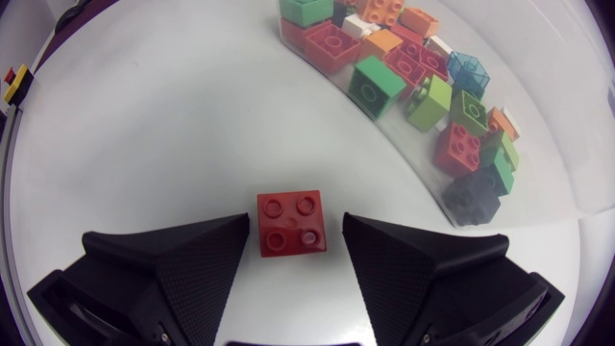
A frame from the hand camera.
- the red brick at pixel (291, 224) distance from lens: 10.1 cm.
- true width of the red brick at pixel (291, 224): 3.2 cm.
